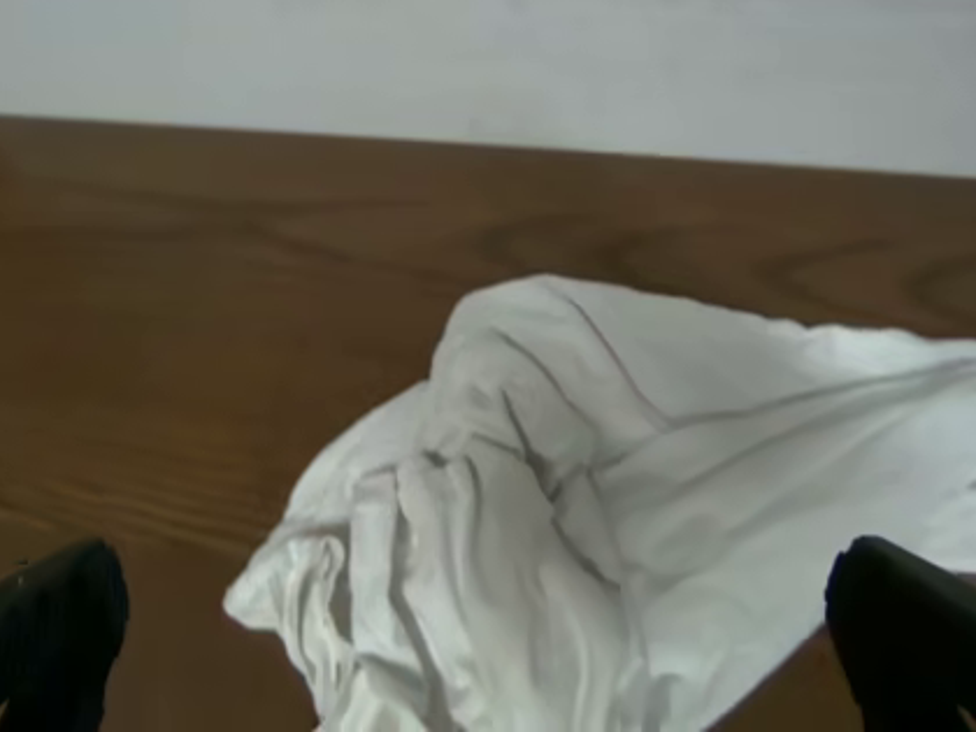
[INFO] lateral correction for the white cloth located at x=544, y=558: right
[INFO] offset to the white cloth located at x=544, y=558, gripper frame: right: 1.4 inches, down: 8.9 inches and forward: 9.4 inches
